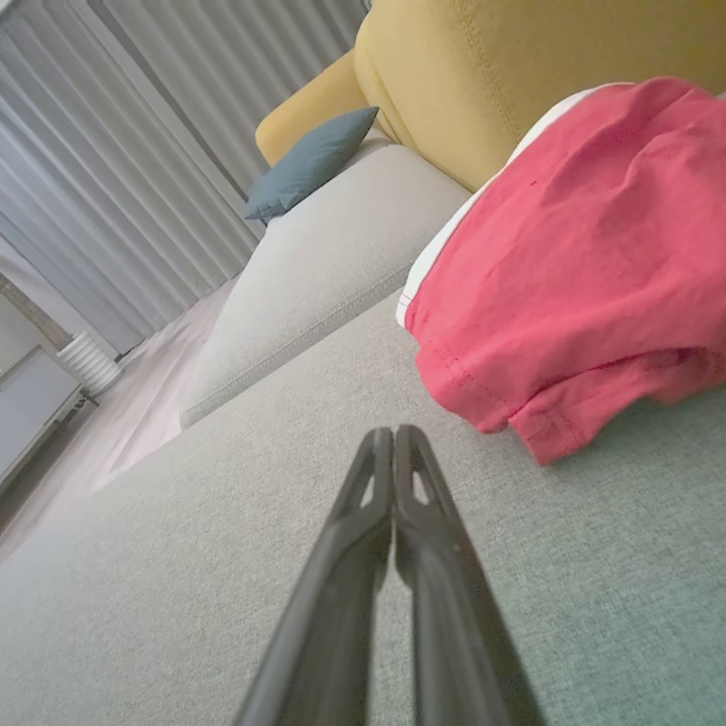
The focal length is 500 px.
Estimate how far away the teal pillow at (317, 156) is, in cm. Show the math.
Physical span ≈ 54.9 cm
Opposite edges: (256, 218), (366, 108)
Span in the image = √((366 − 256)² + (218 − 108)²) = 156 px
Distance = focal length × physical span / span in the image = 500 × 54.9 / 156 = 176.0 cm
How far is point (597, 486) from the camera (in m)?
0.185
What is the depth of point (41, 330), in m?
3.258
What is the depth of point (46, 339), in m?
3.310
